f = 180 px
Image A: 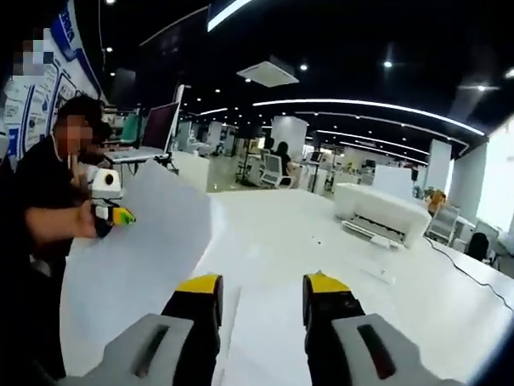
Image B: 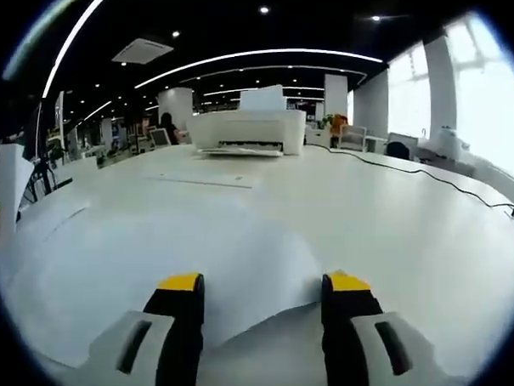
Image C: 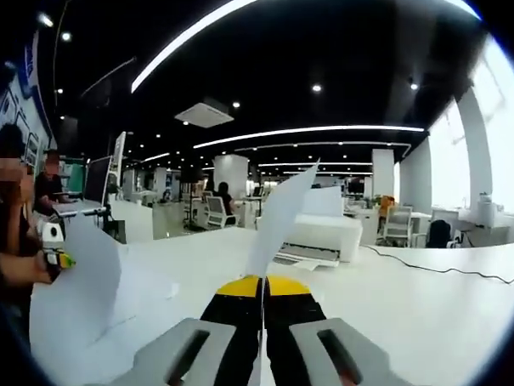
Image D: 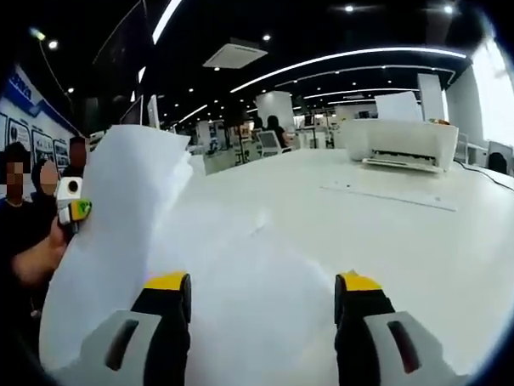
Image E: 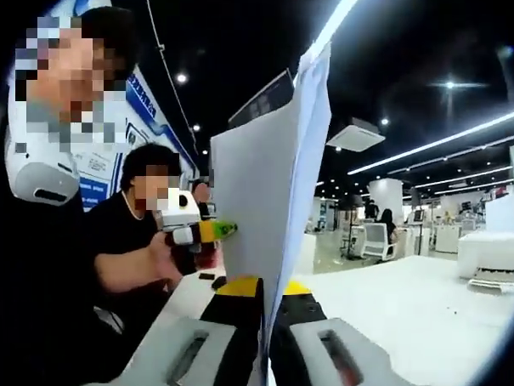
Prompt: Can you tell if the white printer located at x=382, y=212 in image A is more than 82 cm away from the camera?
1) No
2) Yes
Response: 1

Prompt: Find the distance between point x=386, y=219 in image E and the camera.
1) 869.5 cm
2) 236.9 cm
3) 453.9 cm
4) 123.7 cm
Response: 2

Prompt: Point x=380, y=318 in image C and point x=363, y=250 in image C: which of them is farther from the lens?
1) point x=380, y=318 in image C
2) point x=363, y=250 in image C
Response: 2

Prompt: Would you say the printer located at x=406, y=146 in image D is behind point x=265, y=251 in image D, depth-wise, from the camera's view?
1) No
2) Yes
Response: 2

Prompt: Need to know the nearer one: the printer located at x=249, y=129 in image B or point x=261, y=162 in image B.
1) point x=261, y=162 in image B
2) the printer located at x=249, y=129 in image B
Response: 1

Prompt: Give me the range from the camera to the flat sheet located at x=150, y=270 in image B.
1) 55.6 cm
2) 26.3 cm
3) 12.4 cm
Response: 3

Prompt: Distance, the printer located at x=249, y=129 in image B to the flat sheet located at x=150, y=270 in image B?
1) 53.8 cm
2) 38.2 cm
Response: 1

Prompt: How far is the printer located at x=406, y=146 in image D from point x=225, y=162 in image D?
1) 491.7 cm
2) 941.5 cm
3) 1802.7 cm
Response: 1

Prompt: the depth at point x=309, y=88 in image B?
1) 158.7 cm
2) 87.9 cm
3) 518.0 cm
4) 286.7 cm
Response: 3

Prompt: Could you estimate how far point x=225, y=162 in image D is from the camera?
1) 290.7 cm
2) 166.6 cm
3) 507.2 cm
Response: 3

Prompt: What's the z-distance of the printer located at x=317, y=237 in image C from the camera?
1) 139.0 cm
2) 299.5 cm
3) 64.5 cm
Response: 3

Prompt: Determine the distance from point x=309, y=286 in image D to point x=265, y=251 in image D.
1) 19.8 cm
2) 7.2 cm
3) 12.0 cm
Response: 2

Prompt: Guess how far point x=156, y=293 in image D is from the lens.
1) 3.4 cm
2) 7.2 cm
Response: 2

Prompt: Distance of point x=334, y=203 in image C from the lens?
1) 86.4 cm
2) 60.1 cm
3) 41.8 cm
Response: 1

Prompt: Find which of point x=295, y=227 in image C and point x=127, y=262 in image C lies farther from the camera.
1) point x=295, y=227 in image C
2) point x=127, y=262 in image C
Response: 1

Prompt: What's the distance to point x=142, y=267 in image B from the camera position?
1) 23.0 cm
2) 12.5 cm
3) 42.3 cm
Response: 2

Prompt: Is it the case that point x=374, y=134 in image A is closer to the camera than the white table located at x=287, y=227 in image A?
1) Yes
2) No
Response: 2

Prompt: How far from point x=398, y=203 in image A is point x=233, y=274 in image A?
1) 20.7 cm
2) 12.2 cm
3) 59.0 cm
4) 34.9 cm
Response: 3

